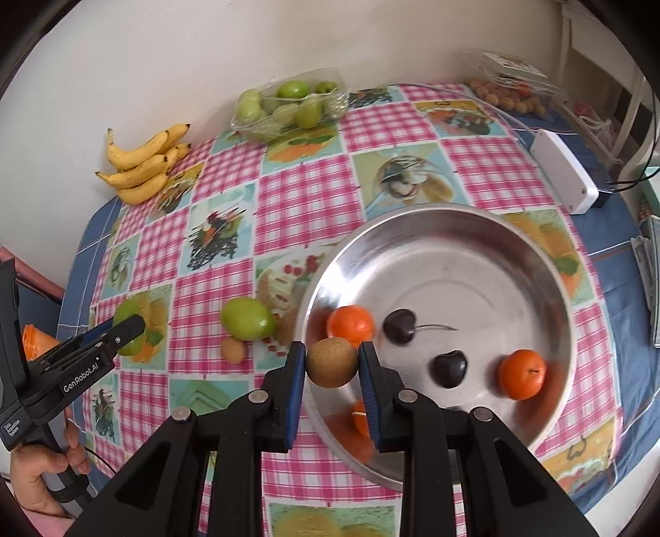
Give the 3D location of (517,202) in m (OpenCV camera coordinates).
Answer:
(0.216, -0.093, 0.220)

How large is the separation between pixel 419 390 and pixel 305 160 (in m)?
0.305

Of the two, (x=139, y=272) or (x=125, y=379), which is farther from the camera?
(x=139, y=272)

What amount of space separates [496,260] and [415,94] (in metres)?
0.335

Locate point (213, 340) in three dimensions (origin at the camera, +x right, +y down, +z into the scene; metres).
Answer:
(-0.124, 0.061, 0.250)

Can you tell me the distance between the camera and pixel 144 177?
14.61 inches

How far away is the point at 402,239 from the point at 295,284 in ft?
0.367

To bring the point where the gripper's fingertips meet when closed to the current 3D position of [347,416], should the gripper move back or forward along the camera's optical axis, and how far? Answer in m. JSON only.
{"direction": "forward", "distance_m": 0.053}

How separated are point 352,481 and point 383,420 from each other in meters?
0.160

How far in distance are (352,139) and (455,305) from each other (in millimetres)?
255

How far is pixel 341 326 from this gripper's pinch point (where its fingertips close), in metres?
0.061

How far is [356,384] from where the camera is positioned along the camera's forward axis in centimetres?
19.9

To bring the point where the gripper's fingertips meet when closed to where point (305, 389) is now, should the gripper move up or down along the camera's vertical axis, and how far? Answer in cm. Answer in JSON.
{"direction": "down", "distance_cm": 4.2}

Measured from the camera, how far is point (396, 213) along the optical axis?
21.2cm

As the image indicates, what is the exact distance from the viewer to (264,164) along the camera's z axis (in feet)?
1.091

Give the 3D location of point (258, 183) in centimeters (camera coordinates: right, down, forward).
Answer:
(-9.8, -13.9, 32.1)

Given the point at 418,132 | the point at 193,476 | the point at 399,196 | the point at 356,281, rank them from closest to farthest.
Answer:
the point at 193,476 → the point at 356,281 → the point at 399,196 → the point at 418,132

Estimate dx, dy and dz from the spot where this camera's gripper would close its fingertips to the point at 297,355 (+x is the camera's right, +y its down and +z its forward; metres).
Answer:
(-0.014, -0.006, -0.026)

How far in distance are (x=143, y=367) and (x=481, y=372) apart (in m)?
0.391

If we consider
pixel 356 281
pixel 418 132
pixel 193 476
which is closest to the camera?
pixel 193 476

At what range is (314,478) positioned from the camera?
17.4 cm

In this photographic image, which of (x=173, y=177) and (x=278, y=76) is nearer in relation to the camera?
(x=278, y=76)

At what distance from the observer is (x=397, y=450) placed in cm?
6.3

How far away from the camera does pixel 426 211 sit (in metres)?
0.207

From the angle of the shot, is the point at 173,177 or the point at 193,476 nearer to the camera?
the point at 193,476

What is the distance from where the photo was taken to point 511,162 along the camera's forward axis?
0.787ft

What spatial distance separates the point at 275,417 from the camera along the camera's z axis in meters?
0.070
